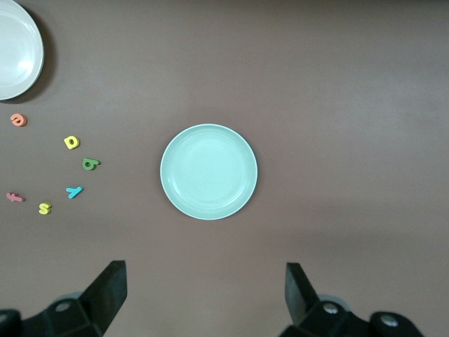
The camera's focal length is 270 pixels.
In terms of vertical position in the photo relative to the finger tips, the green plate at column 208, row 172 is further up.
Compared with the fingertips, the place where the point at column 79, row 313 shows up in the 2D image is lower.
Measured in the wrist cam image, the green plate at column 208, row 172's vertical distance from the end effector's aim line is 0.6 centimetres up.
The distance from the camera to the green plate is 57.7 centimetres.
